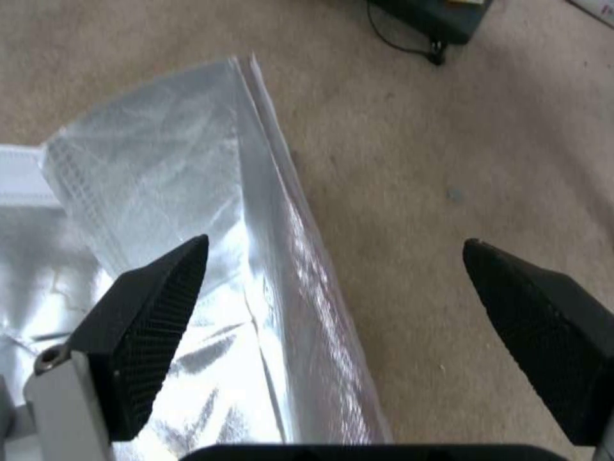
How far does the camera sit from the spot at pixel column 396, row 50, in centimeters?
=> About 69.1 cm
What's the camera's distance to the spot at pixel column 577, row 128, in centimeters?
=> About 63.4 cm
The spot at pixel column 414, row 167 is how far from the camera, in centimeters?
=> About 54.0 cm
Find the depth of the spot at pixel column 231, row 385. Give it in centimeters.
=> About 36.0 cm
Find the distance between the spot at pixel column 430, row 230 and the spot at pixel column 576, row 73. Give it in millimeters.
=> About 578 mm
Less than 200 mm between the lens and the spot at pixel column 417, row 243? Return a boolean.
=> False
